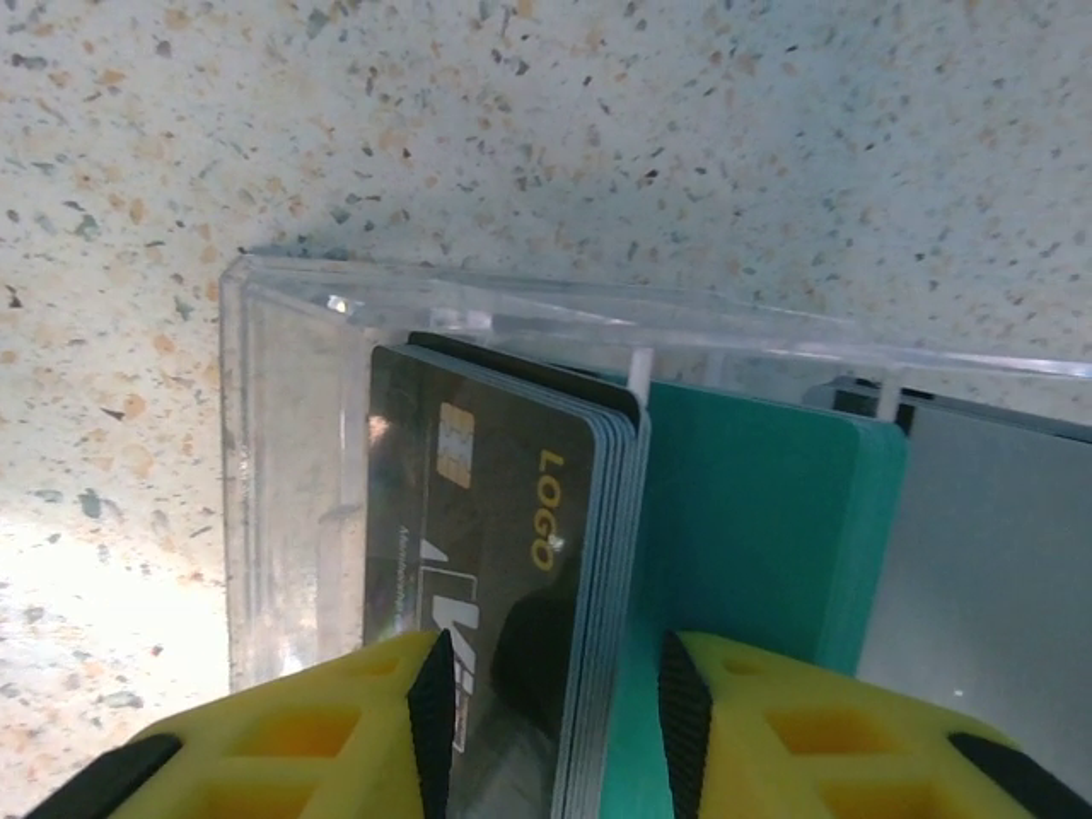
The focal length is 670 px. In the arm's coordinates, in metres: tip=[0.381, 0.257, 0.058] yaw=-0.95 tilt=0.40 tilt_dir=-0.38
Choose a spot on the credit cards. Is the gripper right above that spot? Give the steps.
Credit cards: at (497, 495)
Spot straight below the gripper: (558, 664)
Offset right in the picture ≈ -0.007 m
Offset up in the picture ≈ 0.026 m
Picture right, in the arm's axes = (cos(yaw), sin(yaw)) = (cos(-0.95), sin(-0.95)) = (0.582, -0.813)
Picture up, in the arm's axes = (-sin(yaw), cos(yaw)) = (0.813, 0.582)
Move = offset right × picture right + offset up × picture up = -0.007 × (0.582, -0.813) + 0.026 × (0.813, 0.582) = (0.017, 0.021) m
Target = tip + move = (0.381, 0.257) + (0.017, 0.021) = (0.398, 0.278) m
Distance to move = √(0.017² + 0.021²) = 0.027 m
Lined up (within 0.02 m)? 0.027 ≥ 0.02, so no
